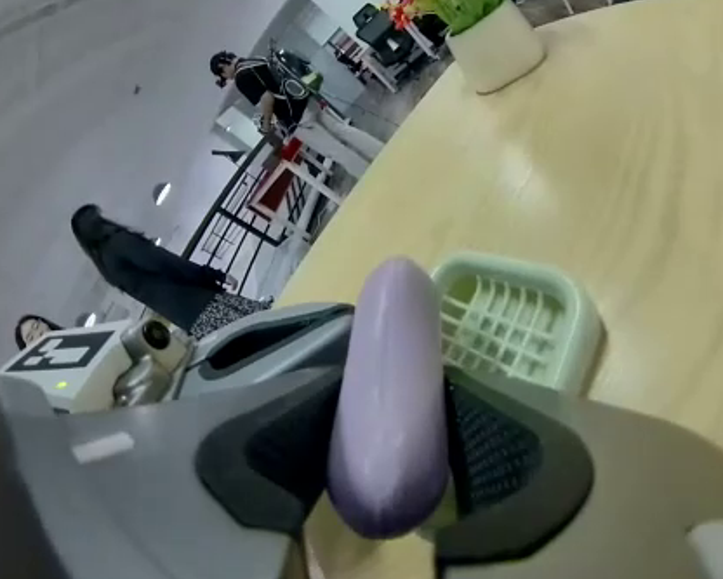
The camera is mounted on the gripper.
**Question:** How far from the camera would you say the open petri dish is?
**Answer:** Not visible

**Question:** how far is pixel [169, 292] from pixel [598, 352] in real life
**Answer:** 151.6 cm

